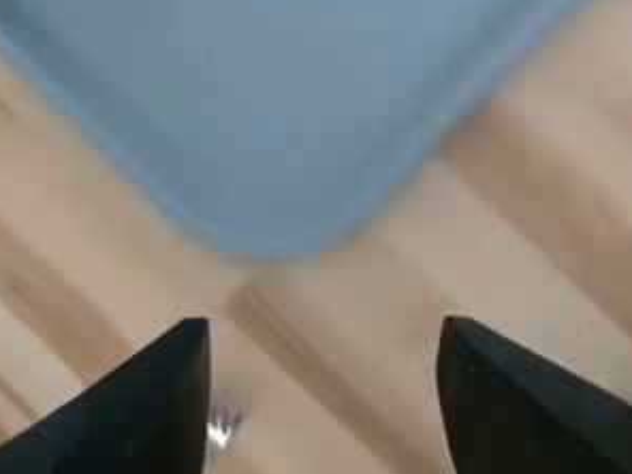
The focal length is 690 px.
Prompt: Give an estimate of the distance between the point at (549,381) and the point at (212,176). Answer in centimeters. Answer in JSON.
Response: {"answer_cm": 27.5}

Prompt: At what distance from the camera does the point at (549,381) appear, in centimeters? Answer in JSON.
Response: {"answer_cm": 8.4}

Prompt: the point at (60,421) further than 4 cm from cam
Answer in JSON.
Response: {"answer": true}

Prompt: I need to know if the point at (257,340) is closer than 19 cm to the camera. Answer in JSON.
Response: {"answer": false}

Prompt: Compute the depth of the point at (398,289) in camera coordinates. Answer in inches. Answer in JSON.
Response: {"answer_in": 13.7}

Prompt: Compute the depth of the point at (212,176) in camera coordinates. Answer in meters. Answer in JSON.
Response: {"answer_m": 0.342}

